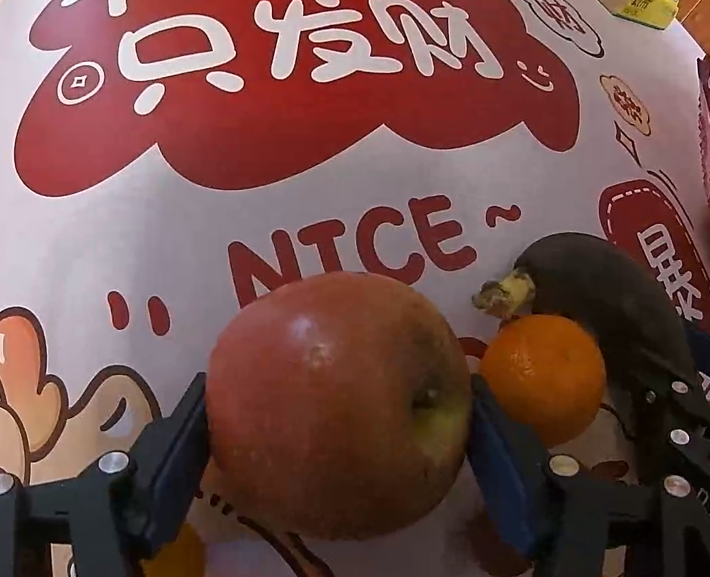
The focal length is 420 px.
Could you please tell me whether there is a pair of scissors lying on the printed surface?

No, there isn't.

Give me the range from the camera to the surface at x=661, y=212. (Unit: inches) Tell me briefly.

Depth: 8.1 inches.

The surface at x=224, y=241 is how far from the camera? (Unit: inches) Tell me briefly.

5.4 inches.

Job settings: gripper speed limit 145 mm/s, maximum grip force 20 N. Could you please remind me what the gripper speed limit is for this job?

The gripper speed limit is 145 mm/s.

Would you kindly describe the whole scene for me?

A dark gripper is holding a large reddish apple above a white surface printed with red lettering and cartoon artwork. A small orange citrus fruit and a dark, curved object with a pale, stubby tip are beside it. Another orange item is partly visible near the bottom edge.

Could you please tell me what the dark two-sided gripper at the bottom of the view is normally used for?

It is normally used for grasping and holding objects.

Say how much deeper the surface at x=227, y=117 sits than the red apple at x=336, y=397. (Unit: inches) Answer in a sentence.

The surface at x=227, y=117 sits 3.2 inches further back.

